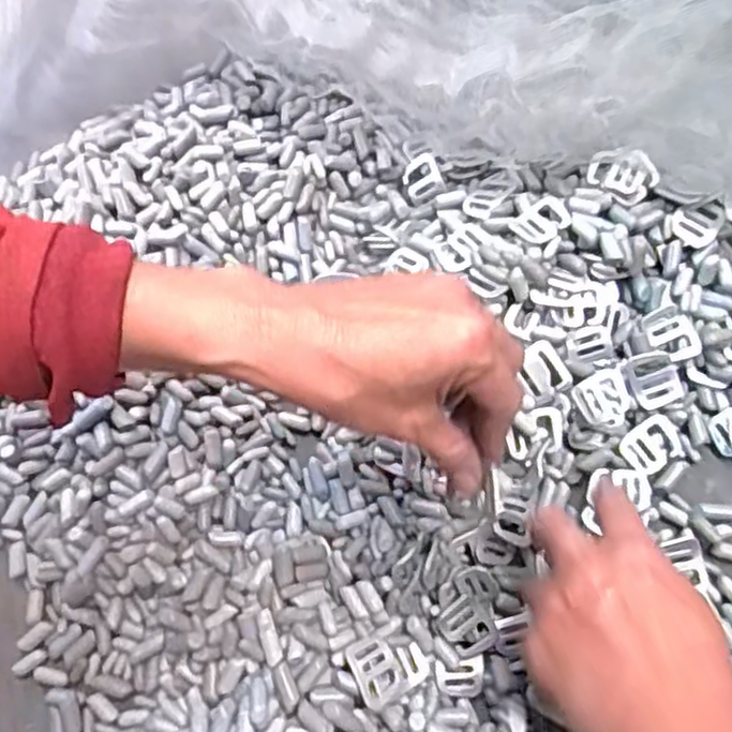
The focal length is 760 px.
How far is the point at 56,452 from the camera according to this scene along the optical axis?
443 mm

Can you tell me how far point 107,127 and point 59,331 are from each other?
305 mm

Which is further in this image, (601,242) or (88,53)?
(88,53)

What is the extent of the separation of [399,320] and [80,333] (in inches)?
4.45

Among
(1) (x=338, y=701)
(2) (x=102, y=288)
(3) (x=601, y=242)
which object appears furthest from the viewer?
(3) (x=601, y=242)

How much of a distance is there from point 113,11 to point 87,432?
0.845ft

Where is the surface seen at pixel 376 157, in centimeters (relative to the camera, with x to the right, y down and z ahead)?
(0.7, -13.8, 50.1)

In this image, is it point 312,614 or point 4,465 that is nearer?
point 312,614

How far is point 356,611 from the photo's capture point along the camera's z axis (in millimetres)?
408

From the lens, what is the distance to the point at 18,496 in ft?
1.46

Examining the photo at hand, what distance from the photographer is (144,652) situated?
41.5 centimetres

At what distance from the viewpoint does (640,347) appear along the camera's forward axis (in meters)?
0.44

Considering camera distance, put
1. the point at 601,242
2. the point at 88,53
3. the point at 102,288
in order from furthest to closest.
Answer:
the point at 88,53 > the point at 601,242 > the point at 102,288

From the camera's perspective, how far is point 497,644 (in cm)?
42.1

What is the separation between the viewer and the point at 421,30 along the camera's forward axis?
1.434ft

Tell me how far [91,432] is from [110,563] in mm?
74

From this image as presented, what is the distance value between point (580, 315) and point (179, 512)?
0.826ft

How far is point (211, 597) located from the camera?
16.20 inches

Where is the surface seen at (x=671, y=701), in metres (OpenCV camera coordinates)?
(0.110, 0.121, 0.277)

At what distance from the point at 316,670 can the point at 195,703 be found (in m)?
0.07

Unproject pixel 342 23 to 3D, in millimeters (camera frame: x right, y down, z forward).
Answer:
(-13, -196, 433)

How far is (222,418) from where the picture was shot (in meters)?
0.46

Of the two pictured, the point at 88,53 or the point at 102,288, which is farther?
the point at 88,53
